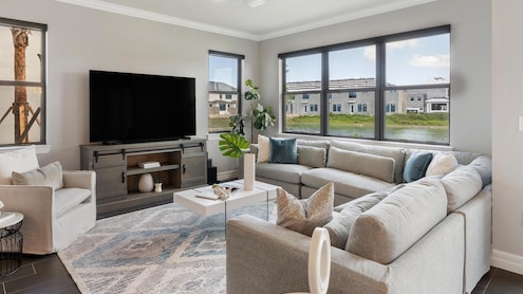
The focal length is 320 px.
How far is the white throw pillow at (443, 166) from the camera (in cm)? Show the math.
Edges: (428, 165), (458, 165)
True span ≈ 32.0 cm
Span in the image = 458 - 428 = 30 px
Distance = focal length · true span / span in the image = 320 · 32.0 / 30 = 341.3 cm
